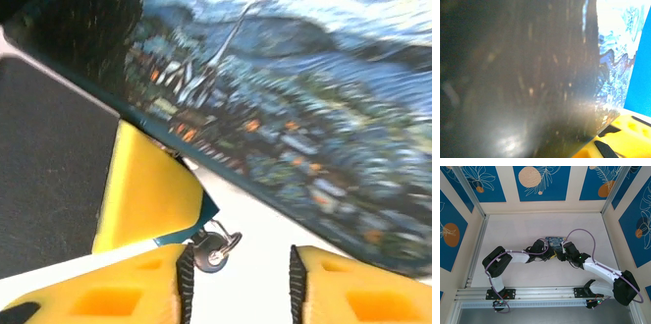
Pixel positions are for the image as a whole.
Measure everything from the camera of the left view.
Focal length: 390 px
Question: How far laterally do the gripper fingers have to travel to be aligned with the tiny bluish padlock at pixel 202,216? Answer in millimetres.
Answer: The horizontal offset in the image from the tool tip to the tiny bluish padlock at pixel 202,216 is 13 mm to the left.

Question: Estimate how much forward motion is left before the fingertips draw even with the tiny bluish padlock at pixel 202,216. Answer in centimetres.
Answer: The forward distance from the fingertips along the tool axis to the tiny bluish padlock at pixel 202,216 is 3.3 cm.

